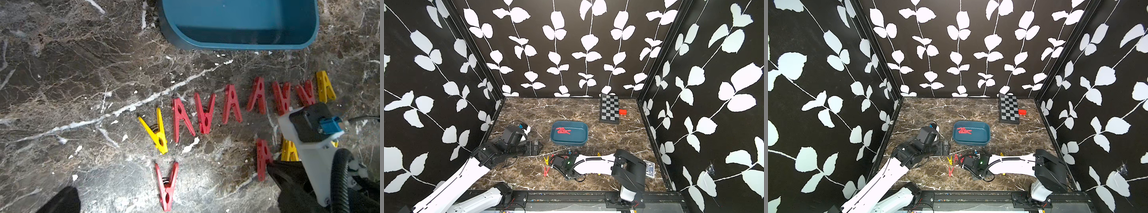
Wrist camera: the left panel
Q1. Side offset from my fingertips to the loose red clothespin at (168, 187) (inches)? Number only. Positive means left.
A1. 0.4

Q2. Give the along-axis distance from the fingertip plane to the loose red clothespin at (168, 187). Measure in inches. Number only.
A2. 4.5

